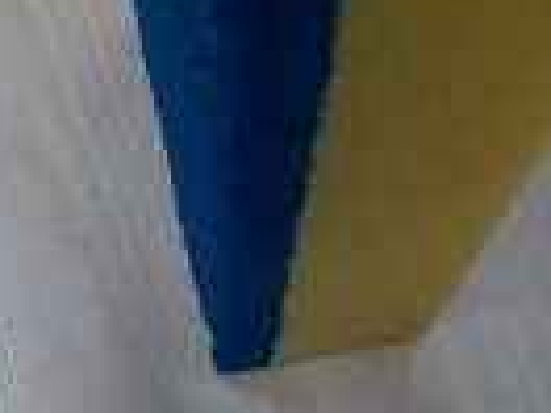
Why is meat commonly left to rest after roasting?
Resting allows the meat to retain more of its juices when it is carved.
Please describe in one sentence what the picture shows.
The picture is a blurry close-up of a blue and yellow, block-shaped object, resembling a sponge, on a pale, wood-grained surface.
delta depth pixel [248, 369] vs the sponge located at [394, 68]? (Unit: inches) Round it.
3 inches
Of pixel [315, 22] and pixel [14, 256], which lies nearer to the camera?
pixel [315, 22]
Pixel [244, 214] is how far from the camera? (Unit: inches) Round it.
3 inches
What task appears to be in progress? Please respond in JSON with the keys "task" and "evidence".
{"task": "unclear", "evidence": "An object is seen up close, but no gripper or action is visible."}
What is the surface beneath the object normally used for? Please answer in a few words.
Placing objects on.
